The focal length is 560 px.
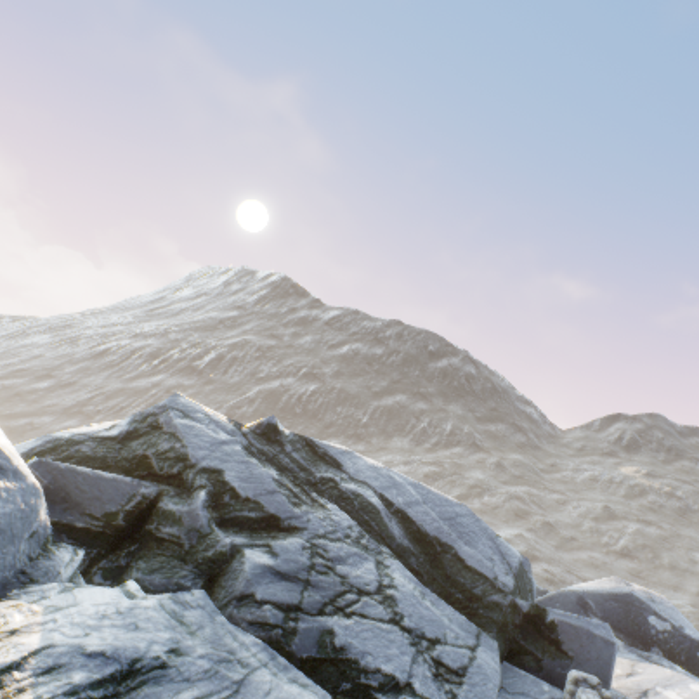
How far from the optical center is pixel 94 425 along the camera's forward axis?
17.4 meters

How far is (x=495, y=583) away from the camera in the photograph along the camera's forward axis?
14.3 m

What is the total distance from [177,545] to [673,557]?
5969cm

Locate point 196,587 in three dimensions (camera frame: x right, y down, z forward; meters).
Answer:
(-3.07, 4.97, 11.34)

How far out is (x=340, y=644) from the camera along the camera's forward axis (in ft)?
33.2

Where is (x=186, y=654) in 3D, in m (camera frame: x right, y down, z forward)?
(-2.17, 4.19, 7.41)

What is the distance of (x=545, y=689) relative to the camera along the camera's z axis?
12.7m

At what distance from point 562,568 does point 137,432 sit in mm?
41525

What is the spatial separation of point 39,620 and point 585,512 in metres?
68.0

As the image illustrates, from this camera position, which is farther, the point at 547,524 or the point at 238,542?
the point at 547,524

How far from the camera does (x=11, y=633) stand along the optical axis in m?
7.04

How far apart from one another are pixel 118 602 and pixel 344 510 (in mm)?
7672

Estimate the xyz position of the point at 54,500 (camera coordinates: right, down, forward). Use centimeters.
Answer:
(-643, 349, 1287)

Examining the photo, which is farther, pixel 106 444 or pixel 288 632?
pixel 106 444

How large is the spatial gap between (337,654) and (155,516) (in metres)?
5.59

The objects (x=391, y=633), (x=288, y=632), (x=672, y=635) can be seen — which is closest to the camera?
(x=288, y=632)

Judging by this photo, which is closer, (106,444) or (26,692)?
(26,692)

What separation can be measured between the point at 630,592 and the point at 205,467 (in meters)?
17.6

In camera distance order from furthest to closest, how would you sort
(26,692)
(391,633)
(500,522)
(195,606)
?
(500,522) → (391,633) → (195,606) → (26,692)

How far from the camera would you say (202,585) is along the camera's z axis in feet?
37.6

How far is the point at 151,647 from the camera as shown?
7.17m

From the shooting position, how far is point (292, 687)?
743 centimetres

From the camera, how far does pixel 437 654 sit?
10.7 m
